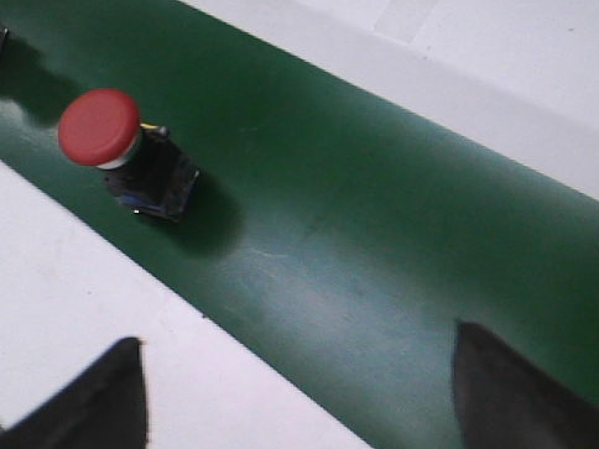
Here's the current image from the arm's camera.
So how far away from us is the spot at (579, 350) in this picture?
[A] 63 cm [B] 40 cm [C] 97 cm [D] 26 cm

[D]

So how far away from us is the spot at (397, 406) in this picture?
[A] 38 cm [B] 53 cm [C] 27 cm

[C]

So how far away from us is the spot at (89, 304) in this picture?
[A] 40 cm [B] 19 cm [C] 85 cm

[A]

